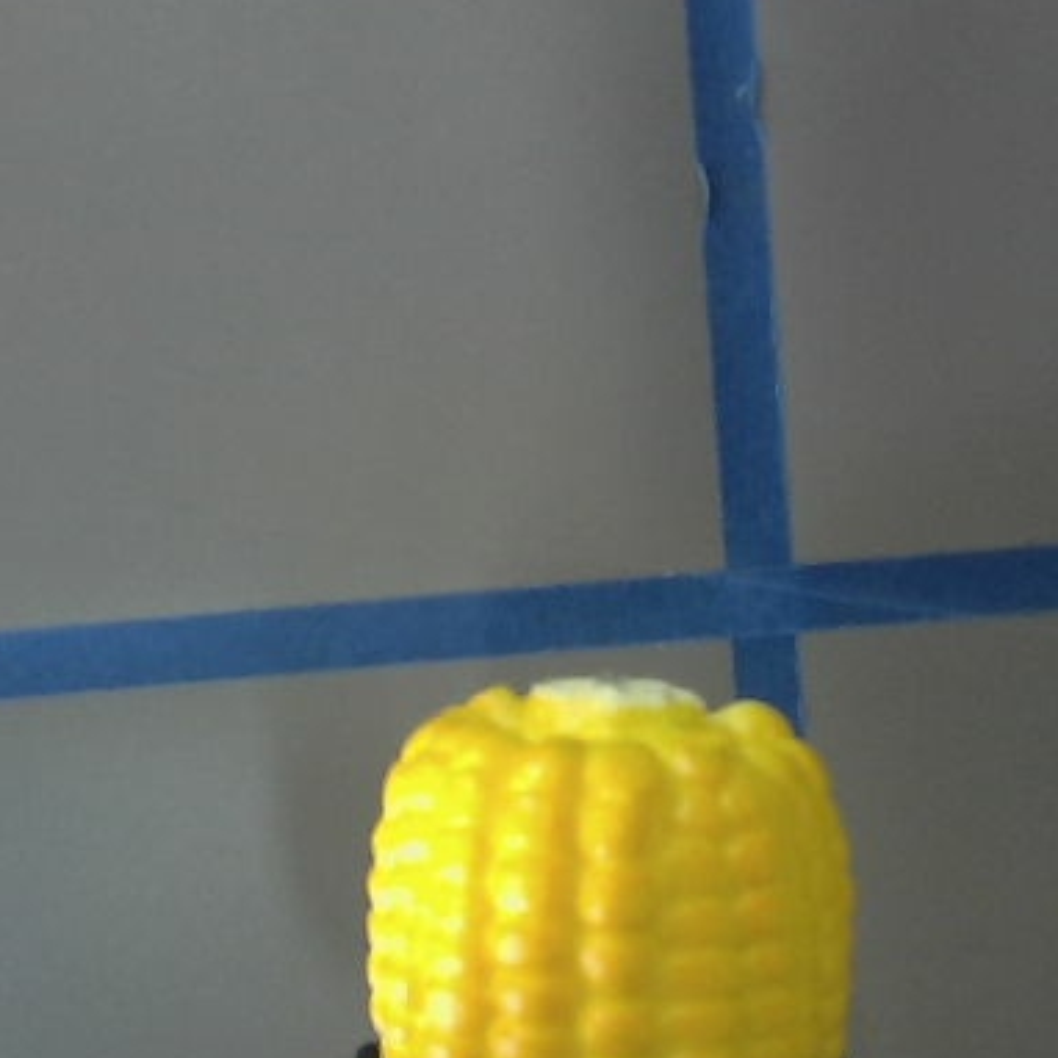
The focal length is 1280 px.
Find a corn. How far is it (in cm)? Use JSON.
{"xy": [610, 901], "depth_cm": 11.8}
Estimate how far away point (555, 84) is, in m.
0.183
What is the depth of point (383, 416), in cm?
18.5
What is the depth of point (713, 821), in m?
0.121
